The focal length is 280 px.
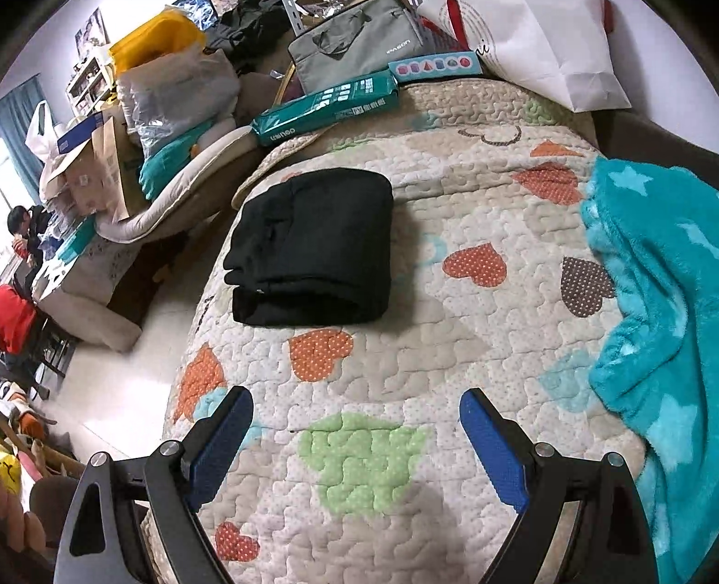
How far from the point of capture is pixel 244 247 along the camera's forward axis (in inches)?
11.36

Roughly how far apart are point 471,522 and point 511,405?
0.089 metres

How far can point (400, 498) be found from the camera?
0.500 ft

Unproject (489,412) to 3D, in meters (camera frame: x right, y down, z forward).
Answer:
(0.048, 0.043, 0.089)

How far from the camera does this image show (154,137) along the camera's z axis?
511 millimetres

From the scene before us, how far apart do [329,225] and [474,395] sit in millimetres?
202

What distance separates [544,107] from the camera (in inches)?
15.40

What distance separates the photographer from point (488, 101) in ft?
1.439

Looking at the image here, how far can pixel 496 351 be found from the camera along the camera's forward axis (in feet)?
0.672

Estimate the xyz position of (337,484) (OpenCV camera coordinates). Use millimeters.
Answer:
(-15, 137, 168)

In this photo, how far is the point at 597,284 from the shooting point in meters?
0.203

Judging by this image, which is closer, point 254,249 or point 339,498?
point 339,498

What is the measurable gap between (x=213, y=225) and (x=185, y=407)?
127.7 centimetres

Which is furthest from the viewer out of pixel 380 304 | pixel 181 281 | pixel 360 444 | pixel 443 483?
pixel 181 281

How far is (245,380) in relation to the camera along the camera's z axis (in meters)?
0.246

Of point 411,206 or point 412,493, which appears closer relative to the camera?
point 412,493

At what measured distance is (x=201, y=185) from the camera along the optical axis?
1.778 feet

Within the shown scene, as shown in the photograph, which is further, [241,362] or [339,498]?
[241,362]

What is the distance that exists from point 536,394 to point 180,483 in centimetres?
22.0

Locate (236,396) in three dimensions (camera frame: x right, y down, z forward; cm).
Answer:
(-4.9, 4.1, 9.9)

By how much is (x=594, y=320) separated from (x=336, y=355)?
23.8cm

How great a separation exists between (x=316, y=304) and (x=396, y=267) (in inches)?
3.63

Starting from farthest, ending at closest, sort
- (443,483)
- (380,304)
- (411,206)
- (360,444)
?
(411,206) > (380,304) > (360,444) > (443,483)
